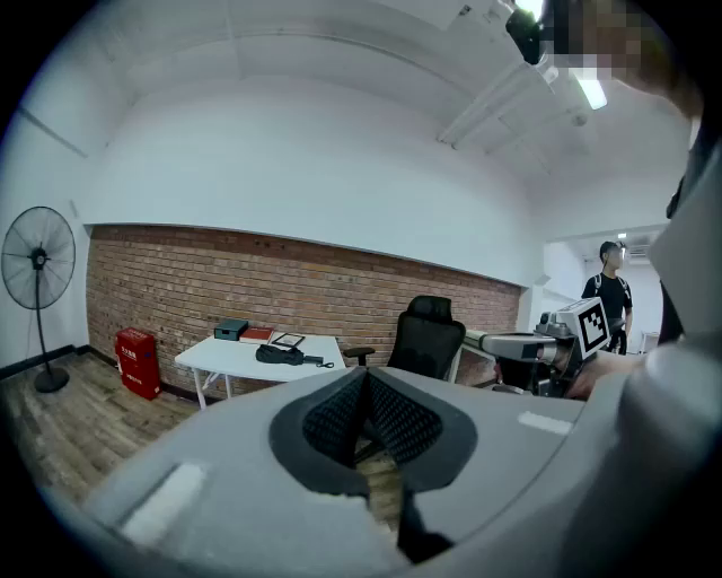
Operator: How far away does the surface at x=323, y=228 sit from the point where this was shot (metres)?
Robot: ~1.102m
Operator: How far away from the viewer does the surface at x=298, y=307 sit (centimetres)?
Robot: ~120.8cm
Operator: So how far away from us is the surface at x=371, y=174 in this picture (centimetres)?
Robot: ~117.6cm
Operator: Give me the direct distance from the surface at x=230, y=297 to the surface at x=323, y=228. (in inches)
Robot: ~33.2in
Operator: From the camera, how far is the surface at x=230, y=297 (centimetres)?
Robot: ~106.3cm
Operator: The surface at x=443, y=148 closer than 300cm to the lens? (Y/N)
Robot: Y
